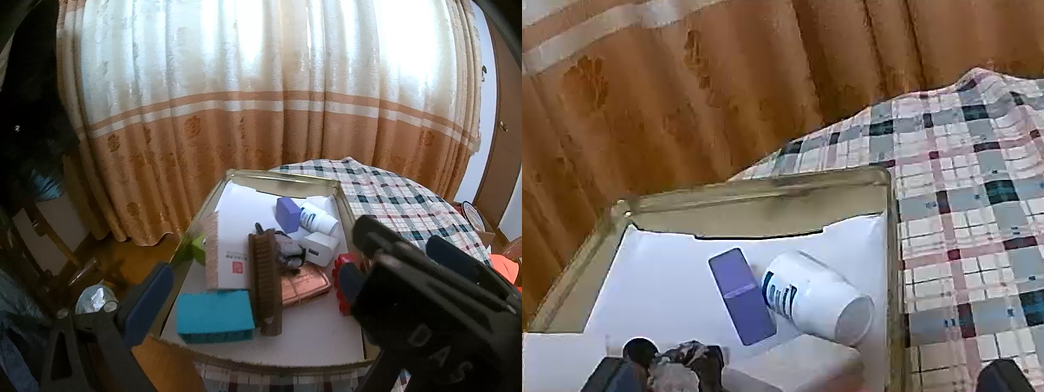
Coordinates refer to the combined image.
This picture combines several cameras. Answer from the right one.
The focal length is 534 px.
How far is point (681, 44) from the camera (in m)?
0.611
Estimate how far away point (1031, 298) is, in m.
0.267
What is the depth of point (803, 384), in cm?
20.4
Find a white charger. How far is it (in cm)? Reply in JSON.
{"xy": [791, 390], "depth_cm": 19.9}
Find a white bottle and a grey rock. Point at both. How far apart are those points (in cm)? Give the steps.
White bottle: at (817, 298), depth ≈ 25.4 cm
Grey rock: at (687, 390), depth ≈ 20.5 cm
Offset across the image ≈ 6.2 cm
Depth offset = 25.4 - 20.5 = 4.9 cm
Distance = √(offset across the image² + depth offset²) = √(6.2² + 4.9²) = 7.9 cm
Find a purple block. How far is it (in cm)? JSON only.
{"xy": [741, 295], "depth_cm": 26.5}
